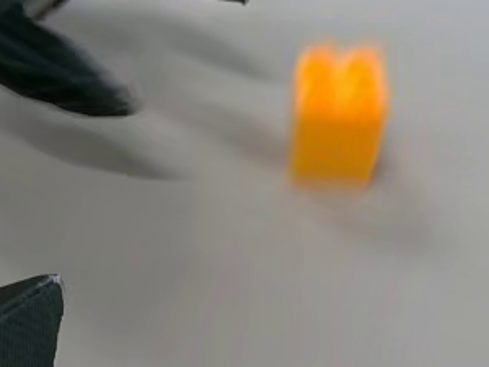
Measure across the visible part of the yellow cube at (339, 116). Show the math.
Actual size ≈ 3.1 cm
Edges: (290, 114), (385, 118)
Apparent size = √((385 − 290)² + (118 − 114)²) = 95 px
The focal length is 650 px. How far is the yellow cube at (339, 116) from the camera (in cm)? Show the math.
Distance from the camera = focal length × actual size ÷ apparent size = 650 × 3.1 ÷ 95 = 21.2 cm
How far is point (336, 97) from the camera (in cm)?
21.6
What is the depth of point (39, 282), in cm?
9.1
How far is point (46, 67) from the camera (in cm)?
19.4
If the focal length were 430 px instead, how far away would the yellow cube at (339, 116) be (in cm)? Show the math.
Distance from the camera = focal length × actual size ÷ apparent size = 430 × 3.1 ÷ 95 = 14.0 cm
